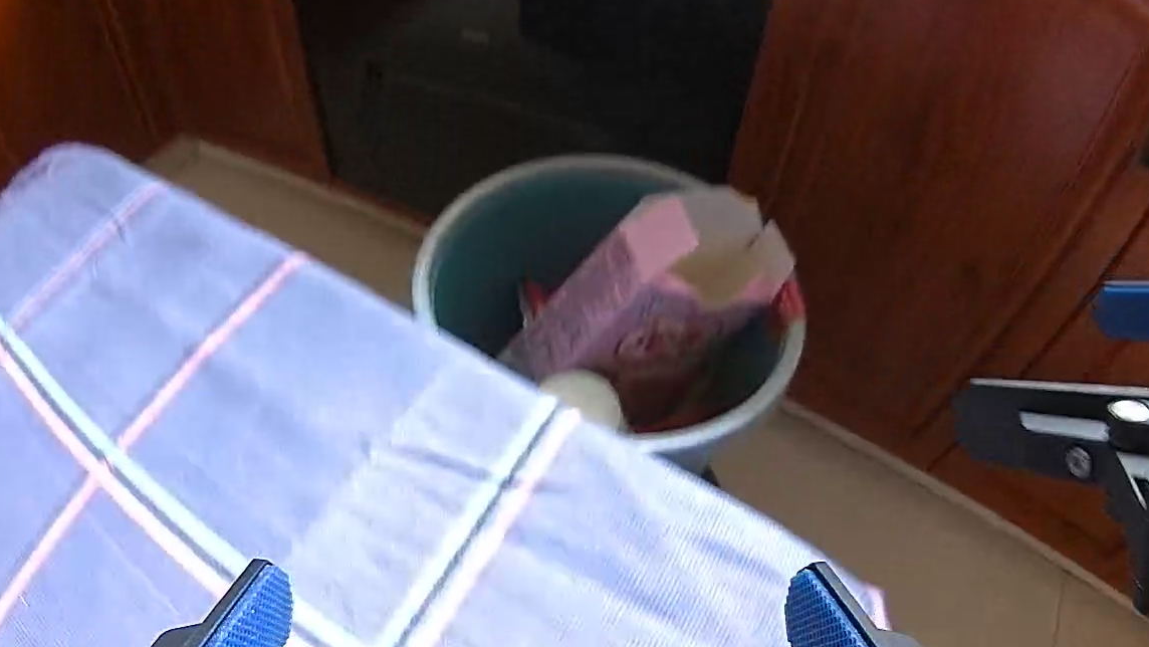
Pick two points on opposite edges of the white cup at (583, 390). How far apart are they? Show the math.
True size: about 4.5 cm
Edge pixels: (558, 375), (623, 414)
Size in the image = sqrt((623 - 558)^2 + (414 - 375)^2) = 76 px
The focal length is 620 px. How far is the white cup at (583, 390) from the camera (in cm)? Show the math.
Depth = focal length * true size / size in the image = 620 * 4.5 / 76 = 36.7 cm
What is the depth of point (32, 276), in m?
0.283
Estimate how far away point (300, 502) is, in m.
0.215
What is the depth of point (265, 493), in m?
0.216
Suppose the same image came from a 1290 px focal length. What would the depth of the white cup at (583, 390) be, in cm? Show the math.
Depth = focal length * true size / size in the image = 1290 * 4.5 / 76 = 76.4 cm
